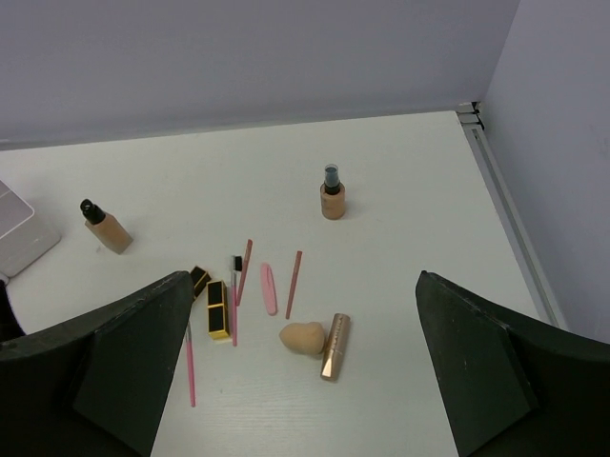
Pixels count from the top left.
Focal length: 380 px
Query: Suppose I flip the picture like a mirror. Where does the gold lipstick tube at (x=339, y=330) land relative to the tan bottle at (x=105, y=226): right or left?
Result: left
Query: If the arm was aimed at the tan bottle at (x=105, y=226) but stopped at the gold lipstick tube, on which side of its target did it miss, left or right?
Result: right
